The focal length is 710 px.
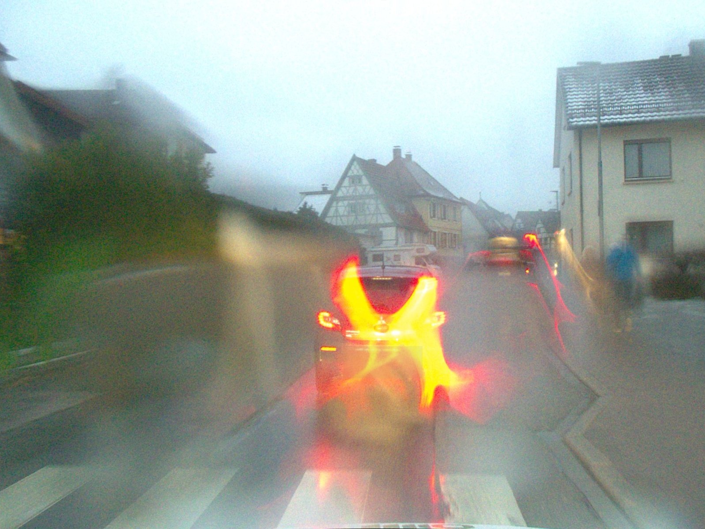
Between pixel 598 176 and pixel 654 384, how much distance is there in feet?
58.6

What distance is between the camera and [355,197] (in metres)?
65.3

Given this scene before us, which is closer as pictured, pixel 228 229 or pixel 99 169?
pixel 99 169

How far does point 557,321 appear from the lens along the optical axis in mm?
17928

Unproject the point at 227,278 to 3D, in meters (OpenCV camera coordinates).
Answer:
(-3.51, 0.39, 20.14)

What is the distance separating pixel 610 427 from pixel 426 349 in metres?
2.02

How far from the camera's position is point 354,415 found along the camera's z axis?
7.56 m

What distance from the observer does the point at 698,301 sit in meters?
18.1

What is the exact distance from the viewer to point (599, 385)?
874 cm

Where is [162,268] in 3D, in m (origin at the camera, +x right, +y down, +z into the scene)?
(-4.50, 0.09, 17.09)

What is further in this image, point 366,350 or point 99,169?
point 99,169

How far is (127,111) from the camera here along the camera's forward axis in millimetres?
44311

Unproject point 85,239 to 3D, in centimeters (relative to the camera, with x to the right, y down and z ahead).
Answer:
(-584, -52, 1582)

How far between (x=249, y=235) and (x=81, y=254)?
6.66 metres

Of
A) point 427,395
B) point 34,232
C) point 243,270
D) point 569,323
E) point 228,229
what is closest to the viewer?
point 427,395

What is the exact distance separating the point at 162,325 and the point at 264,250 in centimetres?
658

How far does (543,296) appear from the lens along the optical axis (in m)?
28.7

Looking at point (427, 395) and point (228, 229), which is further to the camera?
point (228, 229)

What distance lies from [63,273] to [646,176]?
62.5 ft

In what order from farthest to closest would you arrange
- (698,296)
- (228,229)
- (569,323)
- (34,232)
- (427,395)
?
(228,229), (698,296), (569,323), (34,232), (427,395)

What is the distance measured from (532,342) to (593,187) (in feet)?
42.3

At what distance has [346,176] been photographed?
6547cm

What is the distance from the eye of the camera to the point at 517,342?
13938mm
